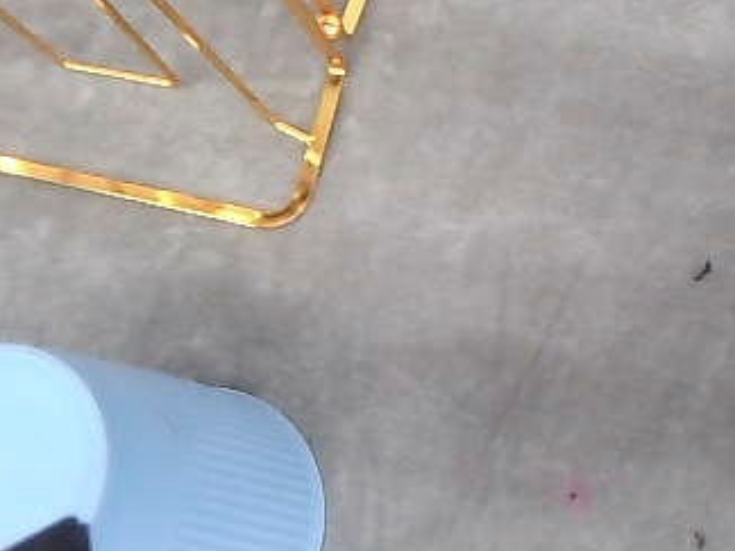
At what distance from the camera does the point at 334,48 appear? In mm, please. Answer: 350 mm
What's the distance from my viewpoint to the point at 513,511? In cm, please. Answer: 29.6 cm
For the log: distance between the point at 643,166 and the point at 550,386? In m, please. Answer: 0.077 m
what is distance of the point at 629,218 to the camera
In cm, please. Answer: 31.6 cm
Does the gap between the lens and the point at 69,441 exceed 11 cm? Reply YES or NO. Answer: YES
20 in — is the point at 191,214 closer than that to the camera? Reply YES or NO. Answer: YES
